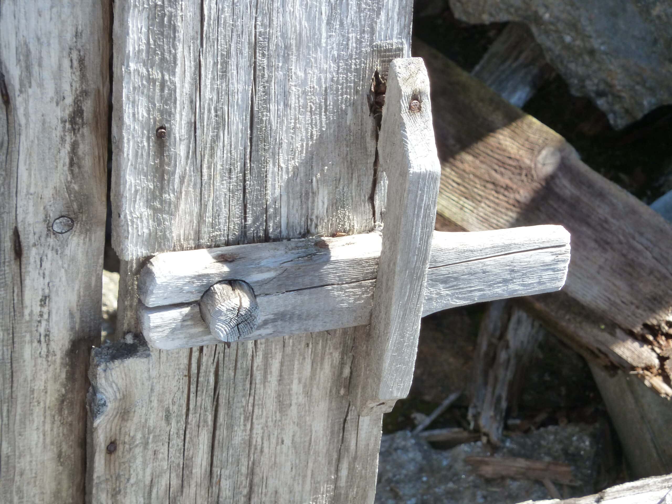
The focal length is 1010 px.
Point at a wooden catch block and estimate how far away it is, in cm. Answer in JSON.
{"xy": [340, 279], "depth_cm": 58.1}
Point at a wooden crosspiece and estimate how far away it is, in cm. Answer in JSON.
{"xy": [356, 266], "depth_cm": 58.5}
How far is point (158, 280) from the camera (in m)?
0.539
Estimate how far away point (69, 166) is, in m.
0.552
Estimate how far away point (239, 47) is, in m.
0.544
